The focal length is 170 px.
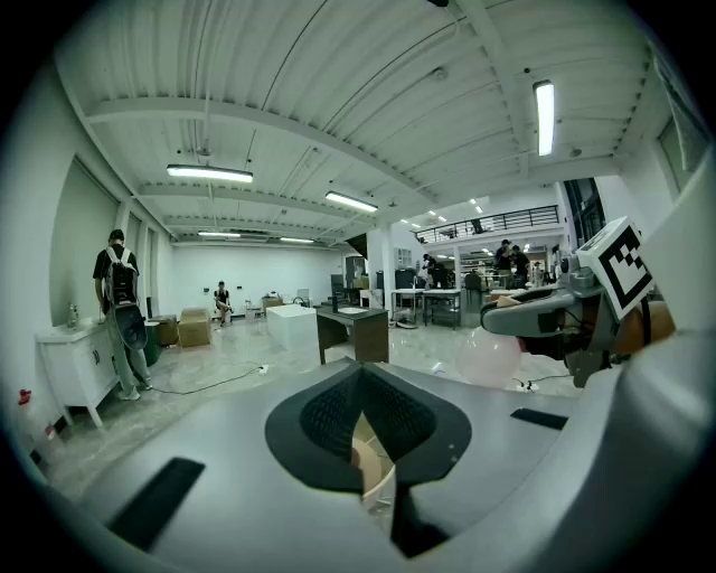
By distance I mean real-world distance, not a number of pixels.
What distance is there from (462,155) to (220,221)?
5585 millimetres

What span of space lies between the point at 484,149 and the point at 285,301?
650.1 cm

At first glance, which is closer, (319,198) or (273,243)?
(319,198)

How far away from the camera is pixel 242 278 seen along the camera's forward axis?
4.858 metres

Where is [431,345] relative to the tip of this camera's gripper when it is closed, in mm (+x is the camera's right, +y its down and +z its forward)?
(1152, 977, 2449)

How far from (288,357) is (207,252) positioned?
15.122 feet

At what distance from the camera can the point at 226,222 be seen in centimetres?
374.1

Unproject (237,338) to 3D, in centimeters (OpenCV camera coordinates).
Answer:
(-267.2, 122.0, 310.5)

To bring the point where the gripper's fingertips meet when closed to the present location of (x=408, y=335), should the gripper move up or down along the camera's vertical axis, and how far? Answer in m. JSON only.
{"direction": "down", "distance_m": 0.980}

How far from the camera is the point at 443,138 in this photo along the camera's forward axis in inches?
67.69

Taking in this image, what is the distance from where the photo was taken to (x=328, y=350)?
7.415 ft

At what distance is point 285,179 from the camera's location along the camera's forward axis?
8.530ft

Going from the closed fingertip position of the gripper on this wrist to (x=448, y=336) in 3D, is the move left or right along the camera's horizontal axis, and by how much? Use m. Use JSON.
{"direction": "right", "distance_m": 1.620}

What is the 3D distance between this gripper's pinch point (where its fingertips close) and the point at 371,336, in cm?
164.3

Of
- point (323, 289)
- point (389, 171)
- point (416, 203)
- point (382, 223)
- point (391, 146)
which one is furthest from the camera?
point (323, 289)

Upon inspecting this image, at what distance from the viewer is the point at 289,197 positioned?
3.268m

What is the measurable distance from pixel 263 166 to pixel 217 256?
3900 mm

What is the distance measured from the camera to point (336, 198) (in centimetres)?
285.0

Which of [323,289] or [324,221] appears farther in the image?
[323,289]

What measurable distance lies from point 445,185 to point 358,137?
6.976 ft

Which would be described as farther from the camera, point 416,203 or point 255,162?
point 416,203

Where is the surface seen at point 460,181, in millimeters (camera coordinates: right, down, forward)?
(1985, -2009, 2781)

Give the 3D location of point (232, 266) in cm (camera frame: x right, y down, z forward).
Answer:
(-412.8, -50.6, 466.0)

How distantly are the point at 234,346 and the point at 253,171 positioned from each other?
10.257 ft

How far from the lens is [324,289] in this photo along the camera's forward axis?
6483 mm

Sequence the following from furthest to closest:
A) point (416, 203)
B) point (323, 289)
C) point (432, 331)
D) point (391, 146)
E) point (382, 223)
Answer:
point (323, 289), point (382, 223), point (416, 203), point (432, 331), point (391, 146)

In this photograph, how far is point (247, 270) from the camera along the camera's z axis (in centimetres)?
495.9
